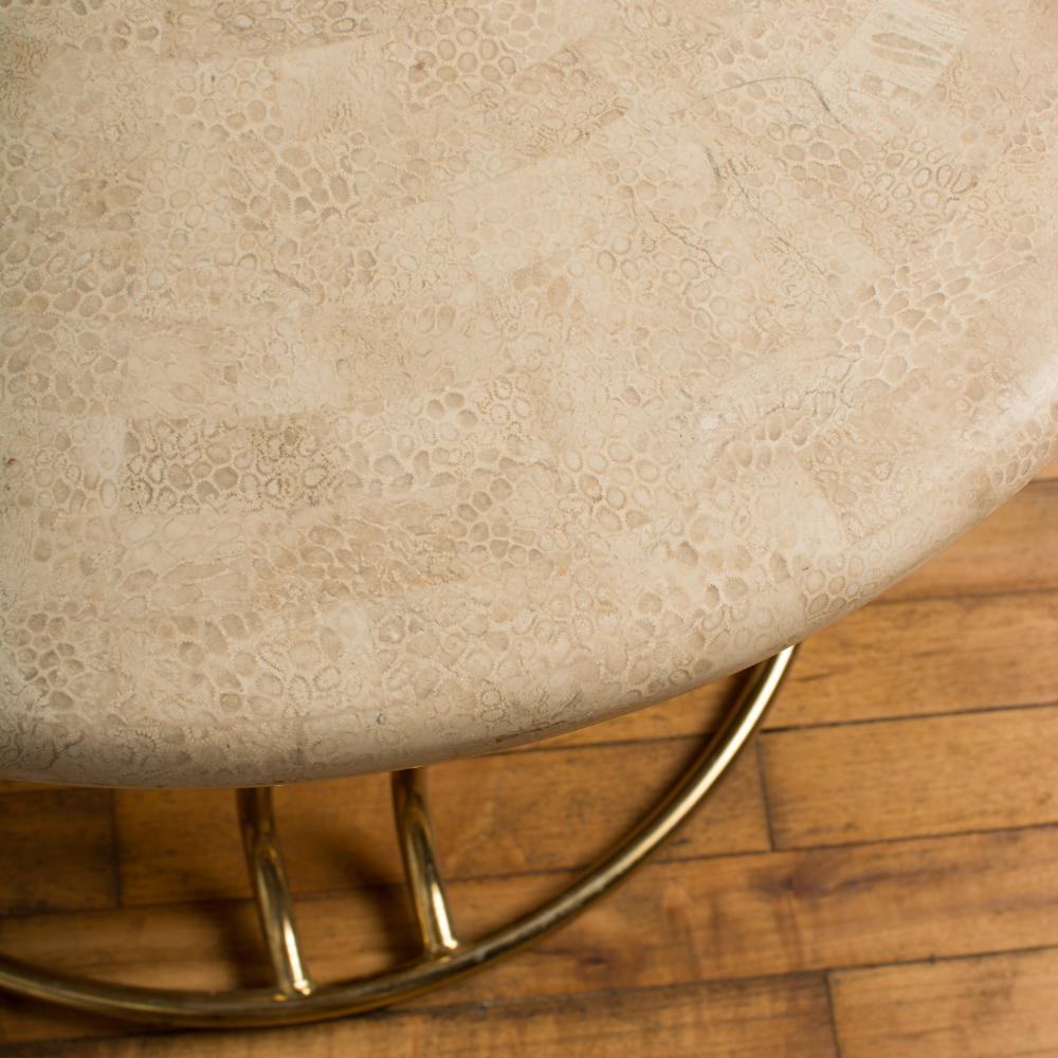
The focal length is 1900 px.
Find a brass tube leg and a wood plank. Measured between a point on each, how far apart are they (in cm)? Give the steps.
Brass tube leg: pixel (272, 891), depth ≈ 100.0 cm
Wood plank: pixel (460, 808), depth ≈ 109.6 cm
Gap in the image plane ≈ 10.0 cm
Depth gap = 109.6 − 100.0 = 9.6 cm
Distance = √(gap in the image plane² + depth gap²) = √(10.0² + 9.6²) = 13.9 cm
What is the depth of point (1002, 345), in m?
0.663
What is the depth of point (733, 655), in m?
0.647
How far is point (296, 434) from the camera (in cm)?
64.5
